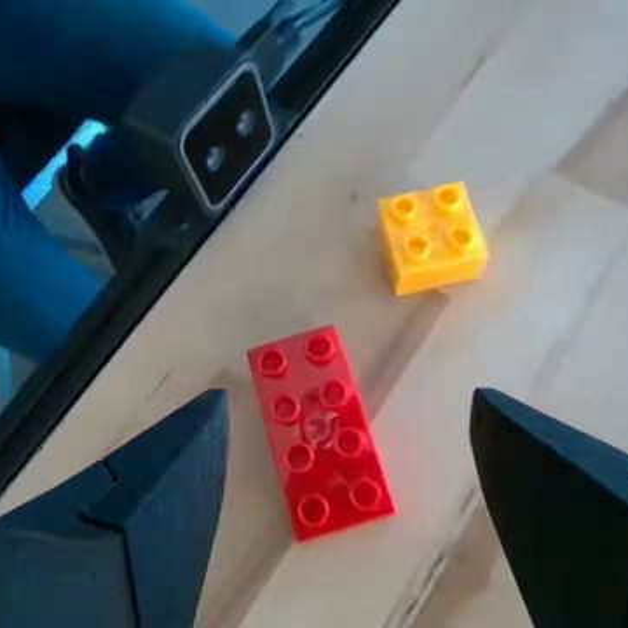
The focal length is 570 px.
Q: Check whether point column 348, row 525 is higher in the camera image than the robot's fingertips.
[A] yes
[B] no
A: B
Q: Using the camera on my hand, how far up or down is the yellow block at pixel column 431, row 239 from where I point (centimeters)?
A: 1.1 cm up
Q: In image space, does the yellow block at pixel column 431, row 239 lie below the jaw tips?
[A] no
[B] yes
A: A
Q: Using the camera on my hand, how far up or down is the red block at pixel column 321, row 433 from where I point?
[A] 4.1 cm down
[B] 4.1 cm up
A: A
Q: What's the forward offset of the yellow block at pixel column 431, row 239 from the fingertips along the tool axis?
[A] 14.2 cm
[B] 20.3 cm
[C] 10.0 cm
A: C
